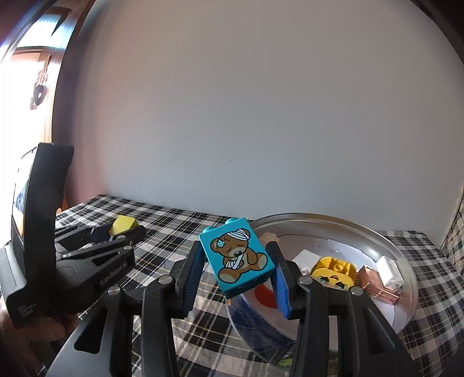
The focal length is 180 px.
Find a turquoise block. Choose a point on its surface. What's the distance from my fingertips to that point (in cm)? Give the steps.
Where the fingertips would meet: pixel (234, 248), depth ≈ 12.9 cm
Turquoise block: pixel (236, 261), depth ≈ 9.1 cm
Ahead = object depth − fingertip depth = 9.1 − 12.9 = -3.8 cm
Right of the fingertips ≈ 0.1 cm
Down from the fingertips ≈ -0.4 cm
Straight-line distance = √(ahead² + right² + down²) = √((-3.8)² + 0.1² + (-0.4)²) = 3.8 cm
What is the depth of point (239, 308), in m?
0.14
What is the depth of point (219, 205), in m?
0.44
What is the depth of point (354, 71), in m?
0.25
